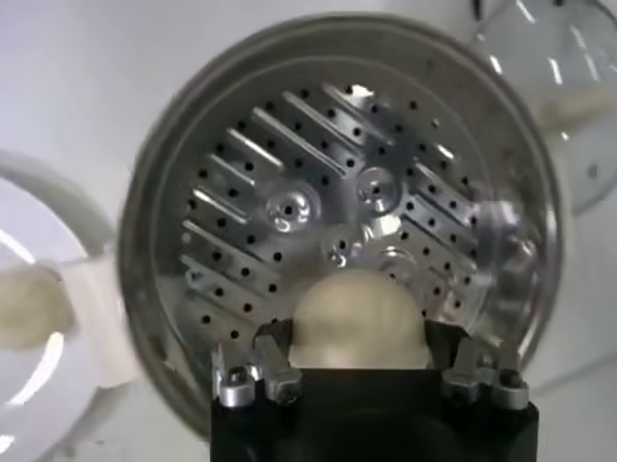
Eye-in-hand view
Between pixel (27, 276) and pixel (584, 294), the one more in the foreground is pixel (27, 276).
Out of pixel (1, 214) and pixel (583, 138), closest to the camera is pixel (1, 214).
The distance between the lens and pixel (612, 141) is 519 mm.
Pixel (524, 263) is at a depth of 300 mm.
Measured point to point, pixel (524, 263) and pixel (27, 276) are 444 mm apart.
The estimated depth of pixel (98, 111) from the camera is 412 mm.
